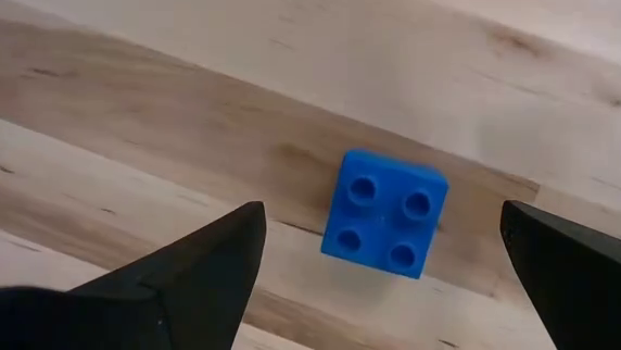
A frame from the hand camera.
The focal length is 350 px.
pre-approach fingertip alignment for the blue block at x=389, y=196: right by 0 mm, up by 7 mm
